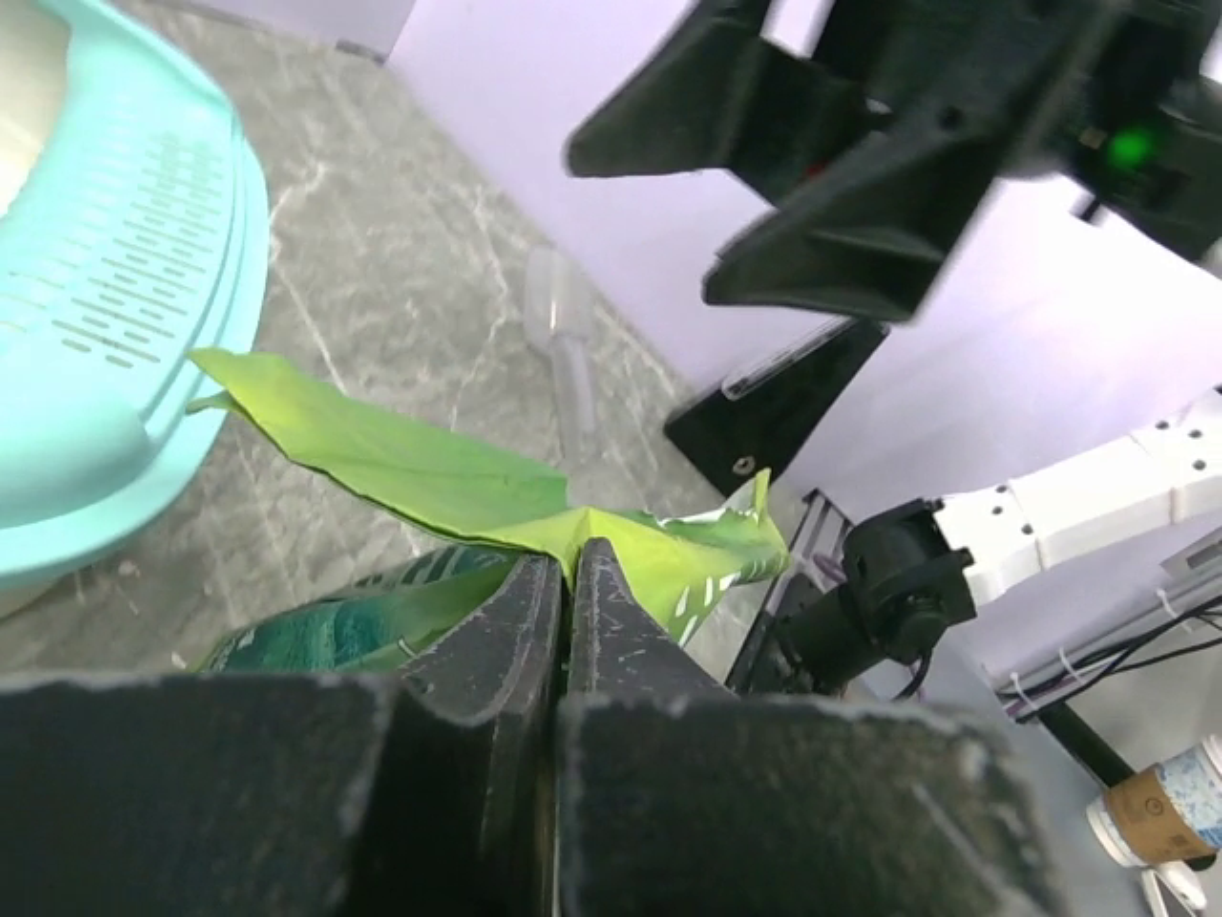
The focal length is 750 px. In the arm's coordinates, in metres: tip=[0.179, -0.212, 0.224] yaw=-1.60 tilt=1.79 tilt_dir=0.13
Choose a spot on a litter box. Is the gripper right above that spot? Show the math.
Litter box: at (134, 195)
Going straight down, the gripper lands: below the image
Error right in the image ≈ -0.160 m
Error up in the image ≈ 0.185 m
Image right, in the arm's axes = (cos(yaw), sin(yaw)) = (cos(-1.60), sin(-1.60)) = (-0.029, -1.000)
Image up, in the arm's axes = (-sin(yaw), cos(yaw)) = (1.000, -0.029)
Move = error right * image right + error up * image up = -0.160 * (-0.029, -1.000) + 0.185 * (1.000, -0.029) = (0.190, 0.155) m
New position = tip + move = (0.179, -0.212) + (0.190, 0.155) = (0.369, -0.057) m
Distance to move = sqrt(0.190^2 + 0.155^2) = 0.245 m
Lined up (within 0.02 m)? 0.245 >= 0.02, so no
